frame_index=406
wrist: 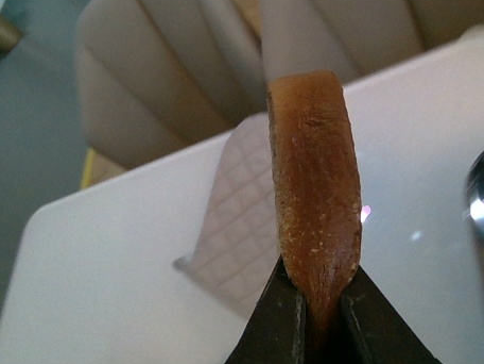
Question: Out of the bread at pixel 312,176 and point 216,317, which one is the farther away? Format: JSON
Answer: {"estimate": "point 216,317"}

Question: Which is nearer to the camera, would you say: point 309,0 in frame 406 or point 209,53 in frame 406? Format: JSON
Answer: {"estimate": "point 309,0 in frame 406"}

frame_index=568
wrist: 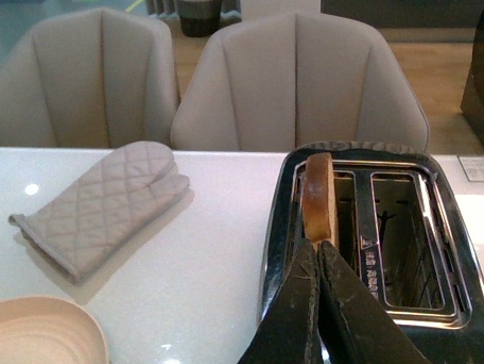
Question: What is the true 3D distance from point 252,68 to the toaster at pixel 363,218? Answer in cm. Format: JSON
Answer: {"estimate_cm": 58.3}

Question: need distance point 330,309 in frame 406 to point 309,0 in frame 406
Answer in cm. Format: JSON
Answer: {"estimate_cm": 63.3}

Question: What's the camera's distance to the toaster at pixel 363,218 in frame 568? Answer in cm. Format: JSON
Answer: {"estimate_cm": 33.0}

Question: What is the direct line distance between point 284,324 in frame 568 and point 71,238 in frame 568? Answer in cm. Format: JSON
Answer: {"estimate_cm": 54.0}

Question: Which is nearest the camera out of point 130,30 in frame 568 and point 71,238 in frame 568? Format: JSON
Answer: {"estimate": "point 71,238 in frame 568"}

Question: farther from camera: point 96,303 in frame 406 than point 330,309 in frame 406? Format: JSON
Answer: {"estimate": true}

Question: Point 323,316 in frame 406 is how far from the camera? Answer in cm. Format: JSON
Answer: {"estimate_cm": 8.0}

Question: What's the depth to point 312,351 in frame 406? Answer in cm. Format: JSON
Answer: {"estimate_cm": 8.0}

